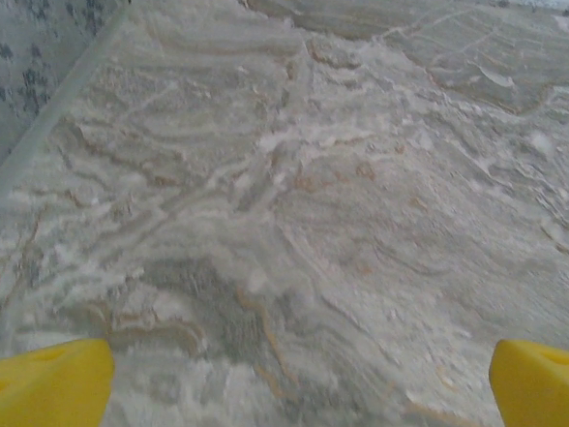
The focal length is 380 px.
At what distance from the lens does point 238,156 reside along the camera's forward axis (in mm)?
277

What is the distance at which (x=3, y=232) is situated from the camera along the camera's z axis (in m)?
0.249

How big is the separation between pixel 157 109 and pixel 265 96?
0.086 metres

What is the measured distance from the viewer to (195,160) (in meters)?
0.276

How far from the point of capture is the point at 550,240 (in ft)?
0.798

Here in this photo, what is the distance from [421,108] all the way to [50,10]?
1.120 ft

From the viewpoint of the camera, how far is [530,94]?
0.307 m

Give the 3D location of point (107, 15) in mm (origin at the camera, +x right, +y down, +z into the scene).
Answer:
(-192, -215, 416)

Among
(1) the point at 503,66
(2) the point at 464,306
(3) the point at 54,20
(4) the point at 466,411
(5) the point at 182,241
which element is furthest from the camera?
(3) the point at 54,20

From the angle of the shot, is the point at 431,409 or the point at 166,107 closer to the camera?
the point at 431,409

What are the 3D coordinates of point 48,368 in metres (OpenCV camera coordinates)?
(-0.046, 0.030, 0.075)

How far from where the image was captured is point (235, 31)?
34.5 cm

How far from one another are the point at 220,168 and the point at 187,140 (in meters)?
0.037

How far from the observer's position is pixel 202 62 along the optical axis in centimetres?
32.6

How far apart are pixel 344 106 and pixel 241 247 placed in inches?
5.64

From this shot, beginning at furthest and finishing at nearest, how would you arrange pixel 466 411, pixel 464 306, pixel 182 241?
pixel 182 241 > pixel 464 306 > pixel 466 411

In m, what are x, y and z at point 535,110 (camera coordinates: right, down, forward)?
(0.202, -0.083, 0.298)

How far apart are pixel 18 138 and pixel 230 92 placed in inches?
7.17

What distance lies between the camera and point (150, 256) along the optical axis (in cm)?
24.0

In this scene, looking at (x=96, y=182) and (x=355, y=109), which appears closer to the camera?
(x=96, y=182)

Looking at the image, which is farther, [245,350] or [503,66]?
[503,66]

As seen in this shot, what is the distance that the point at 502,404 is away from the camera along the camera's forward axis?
87 millimetres

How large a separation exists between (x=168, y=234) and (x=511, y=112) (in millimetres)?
278
